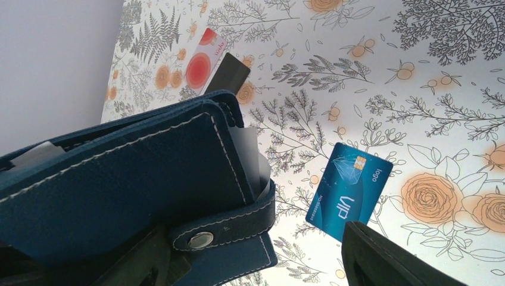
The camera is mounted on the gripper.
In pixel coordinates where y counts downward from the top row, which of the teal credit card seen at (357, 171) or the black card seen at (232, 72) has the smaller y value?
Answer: the black card
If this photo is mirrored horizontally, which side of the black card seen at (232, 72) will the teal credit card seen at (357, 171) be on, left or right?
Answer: left
